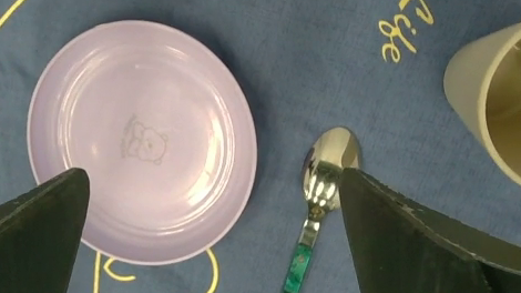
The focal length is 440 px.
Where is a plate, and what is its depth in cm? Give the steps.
Location: (136, 105)
Endpoints: (69, 42), (219, 239)
Size in the image = √((219 - 69)² + (239 - 42)²) = 248 px
Real size ≈ 19.9 cm
Depth = focal length × real size / size in the image = 440 × 19.9 / 248 = 35.3 cm
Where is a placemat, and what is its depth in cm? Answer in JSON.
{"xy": [338, 7], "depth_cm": 31.7}
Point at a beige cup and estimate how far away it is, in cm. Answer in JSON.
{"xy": [510, 83], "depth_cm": 29.6}
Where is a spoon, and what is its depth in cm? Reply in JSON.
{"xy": [333, 153], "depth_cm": 33.4}
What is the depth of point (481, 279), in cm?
7.0
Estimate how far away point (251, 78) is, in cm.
34.1
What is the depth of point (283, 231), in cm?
35.6
